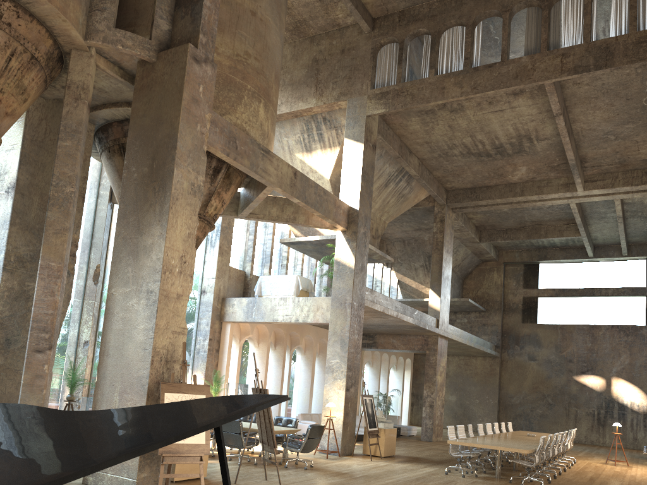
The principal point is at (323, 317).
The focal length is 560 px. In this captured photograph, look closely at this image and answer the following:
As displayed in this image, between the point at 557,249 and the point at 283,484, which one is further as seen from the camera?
the point at 557,249

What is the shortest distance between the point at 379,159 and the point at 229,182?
739 centimetres

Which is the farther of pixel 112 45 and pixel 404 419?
pixel 404 419

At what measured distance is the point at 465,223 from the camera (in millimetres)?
23625

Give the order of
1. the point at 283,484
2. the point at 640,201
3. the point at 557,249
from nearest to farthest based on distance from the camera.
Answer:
1. the point at 283,484
2. the point at 640,201
3. the point at 557,249

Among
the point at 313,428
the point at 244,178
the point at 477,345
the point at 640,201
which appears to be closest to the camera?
the point at 313,428

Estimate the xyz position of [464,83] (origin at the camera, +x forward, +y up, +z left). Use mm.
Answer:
(13311, 5609, -3385)

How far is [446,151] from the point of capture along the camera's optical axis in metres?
17.6

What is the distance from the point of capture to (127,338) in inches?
309

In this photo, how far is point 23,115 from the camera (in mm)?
9701

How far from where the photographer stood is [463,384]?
94.3 ft

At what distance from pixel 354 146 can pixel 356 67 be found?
7.44 feet

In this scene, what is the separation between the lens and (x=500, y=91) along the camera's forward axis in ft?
42.4

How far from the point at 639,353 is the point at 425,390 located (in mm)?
11861

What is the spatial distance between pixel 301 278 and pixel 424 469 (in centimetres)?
669

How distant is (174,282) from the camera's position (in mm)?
7924

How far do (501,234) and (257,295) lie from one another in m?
13.4

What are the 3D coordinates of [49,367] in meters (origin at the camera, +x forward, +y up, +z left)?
(7.82, -0.71, 3.86)

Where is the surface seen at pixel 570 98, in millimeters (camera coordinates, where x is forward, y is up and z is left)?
(14007, 5536, -6224)

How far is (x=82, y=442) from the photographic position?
1.14m

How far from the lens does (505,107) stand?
14.7 metres

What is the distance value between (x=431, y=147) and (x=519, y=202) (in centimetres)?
480

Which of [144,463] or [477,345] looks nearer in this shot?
[144,463]
